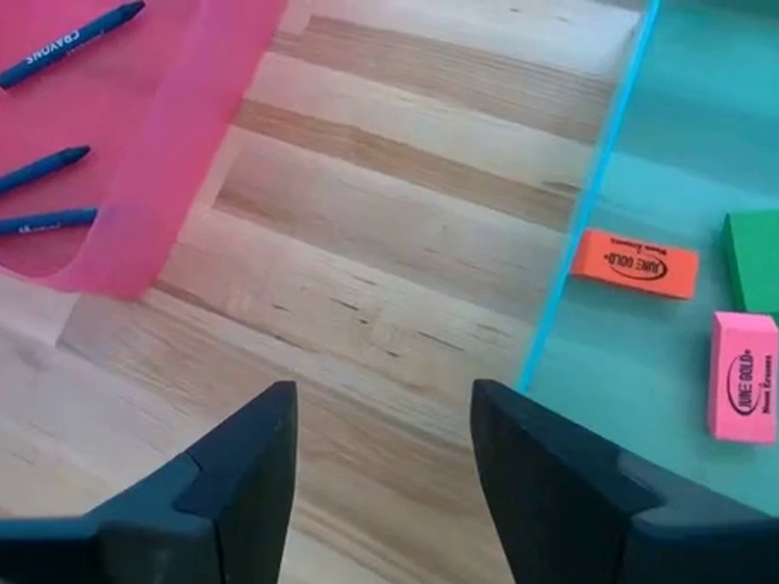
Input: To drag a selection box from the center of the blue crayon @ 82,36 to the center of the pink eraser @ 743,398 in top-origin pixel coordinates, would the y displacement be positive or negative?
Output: positive
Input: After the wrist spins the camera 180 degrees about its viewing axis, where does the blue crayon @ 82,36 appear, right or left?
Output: right
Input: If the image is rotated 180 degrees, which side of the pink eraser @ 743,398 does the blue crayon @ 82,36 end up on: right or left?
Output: right
